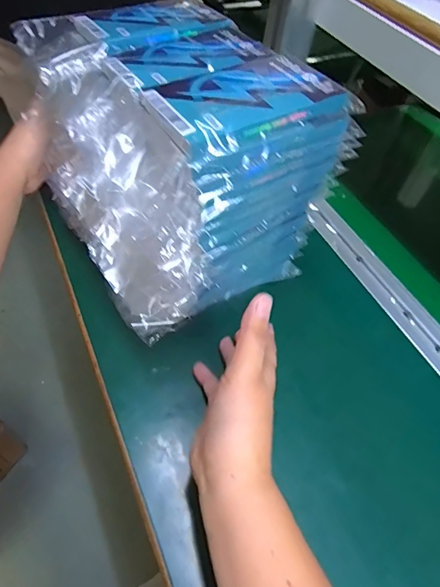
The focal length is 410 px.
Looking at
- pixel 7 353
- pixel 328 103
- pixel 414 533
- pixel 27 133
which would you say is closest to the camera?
pixel 328 103

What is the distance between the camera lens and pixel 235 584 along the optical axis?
0.239 metres

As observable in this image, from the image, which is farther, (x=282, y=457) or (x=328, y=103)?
(x=282, y=457)

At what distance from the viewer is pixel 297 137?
295 mm

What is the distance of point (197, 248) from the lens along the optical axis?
0.317 m

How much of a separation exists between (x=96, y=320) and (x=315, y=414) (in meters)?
0.227

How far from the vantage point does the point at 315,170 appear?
1.094 ft

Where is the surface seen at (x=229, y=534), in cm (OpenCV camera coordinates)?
(0.5, 14.0, 25.1)

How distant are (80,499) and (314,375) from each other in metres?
0.762

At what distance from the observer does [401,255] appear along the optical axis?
0.566 m

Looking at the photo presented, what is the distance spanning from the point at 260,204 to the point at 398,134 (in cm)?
62.8

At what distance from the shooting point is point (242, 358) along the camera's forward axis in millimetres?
281

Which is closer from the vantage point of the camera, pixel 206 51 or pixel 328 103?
pixel 328 103

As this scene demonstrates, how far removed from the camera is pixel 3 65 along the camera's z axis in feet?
2.528

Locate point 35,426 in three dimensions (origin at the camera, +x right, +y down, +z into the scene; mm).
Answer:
(-487, 351, 1086)

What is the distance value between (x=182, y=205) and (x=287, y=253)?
18.0 cm

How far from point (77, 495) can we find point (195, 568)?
732 mm

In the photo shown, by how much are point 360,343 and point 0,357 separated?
3.643 feet

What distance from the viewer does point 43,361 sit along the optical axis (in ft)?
3.919

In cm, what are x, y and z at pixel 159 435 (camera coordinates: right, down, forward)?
(-5.1, 12.0, 35.6)

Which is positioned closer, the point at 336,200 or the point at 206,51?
the point at 206,51

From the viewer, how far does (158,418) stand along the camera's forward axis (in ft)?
1.198

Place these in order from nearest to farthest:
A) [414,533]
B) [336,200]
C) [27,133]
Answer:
1. [414,533]
2. [27,133]
3. [336,200]
